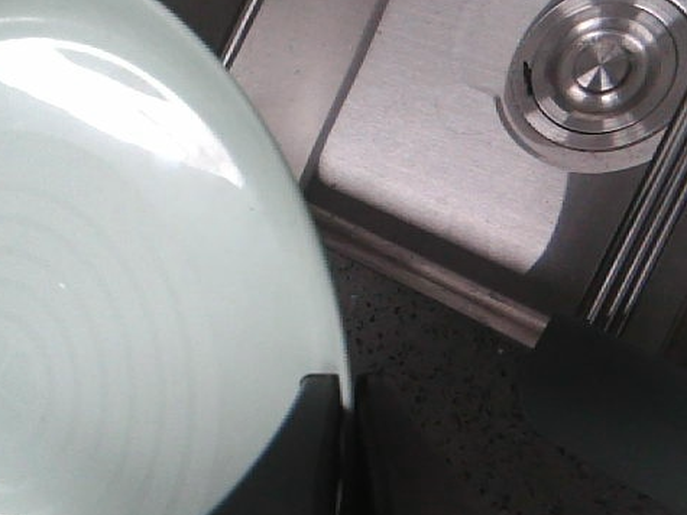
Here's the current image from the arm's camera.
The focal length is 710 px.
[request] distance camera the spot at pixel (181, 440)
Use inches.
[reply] 5.2 in
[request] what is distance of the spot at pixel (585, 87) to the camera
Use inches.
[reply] 17.9 in
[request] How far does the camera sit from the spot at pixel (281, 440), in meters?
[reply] 0.093 m
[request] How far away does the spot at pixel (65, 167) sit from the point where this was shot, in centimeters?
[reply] 14.3 cm
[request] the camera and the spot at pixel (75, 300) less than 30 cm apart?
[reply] Yes
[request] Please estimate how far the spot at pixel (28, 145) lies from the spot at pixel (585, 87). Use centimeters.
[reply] 38.7 cm
